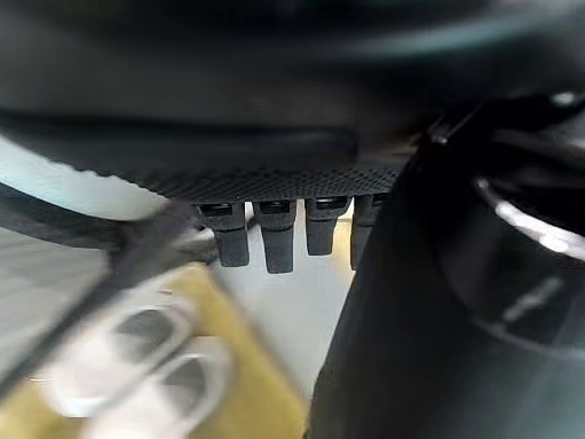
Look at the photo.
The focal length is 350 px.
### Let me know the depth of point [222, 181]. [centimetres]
7.6 centimetres

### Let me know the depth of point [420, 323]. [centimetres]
5.5 centimetres

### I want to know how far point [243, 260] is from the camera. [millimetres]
160 millimetres

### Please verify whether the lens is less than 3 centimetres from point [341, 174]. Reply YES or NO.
NO

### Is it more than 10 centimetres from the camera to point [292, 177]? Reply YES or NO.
NO

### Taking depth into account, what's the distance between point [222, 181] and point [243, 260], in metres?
0.089 metres

